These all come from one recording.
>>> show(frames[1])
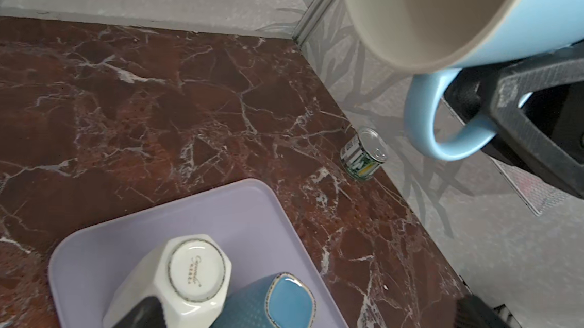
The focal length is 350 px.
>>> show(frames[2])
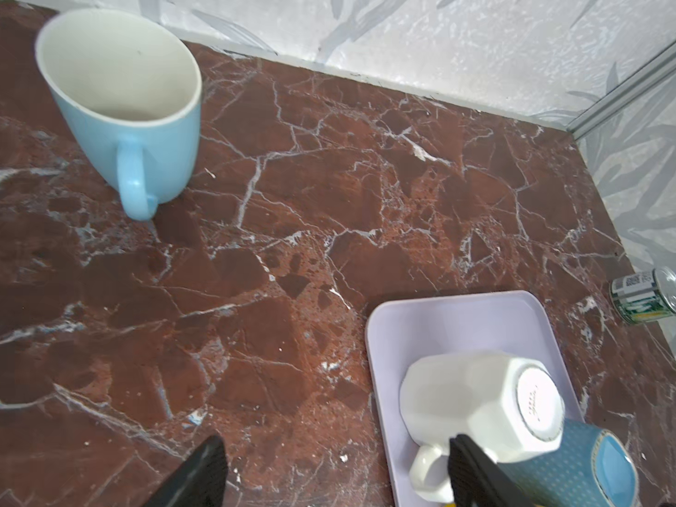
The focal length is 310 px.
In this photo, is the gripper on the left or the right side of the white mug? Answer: left
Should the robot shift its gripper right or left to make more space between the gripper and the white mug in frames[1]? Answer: right
